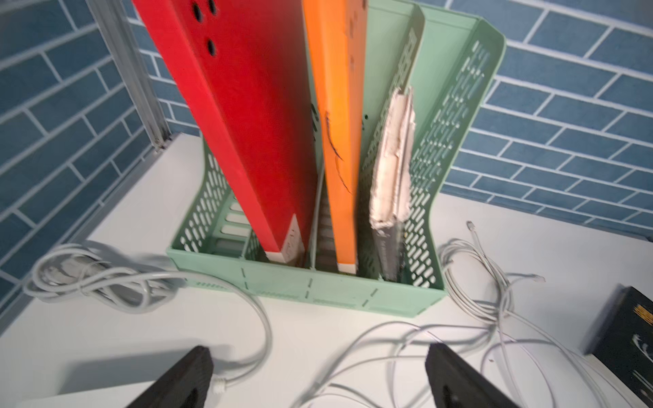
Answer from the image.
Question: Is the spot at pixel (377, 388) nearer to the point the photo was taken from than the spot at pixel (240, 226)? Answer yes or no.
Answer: Yes

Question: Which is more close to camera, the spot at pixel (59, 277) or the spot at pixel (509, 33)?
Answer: spot at pixel (59, 277)

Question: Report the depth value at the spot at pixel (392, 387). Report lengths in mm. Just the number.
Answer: 280

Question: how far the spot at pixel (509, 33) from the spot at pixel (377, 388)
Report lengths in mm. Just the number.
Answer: 479

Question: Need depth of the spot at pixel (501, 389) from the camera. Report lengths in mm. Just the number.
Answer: 297

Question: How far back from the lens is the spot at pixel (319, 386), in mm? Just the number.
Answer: 268

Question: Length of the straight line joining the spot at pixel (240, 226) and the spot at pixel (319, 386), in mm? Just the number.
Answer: 240

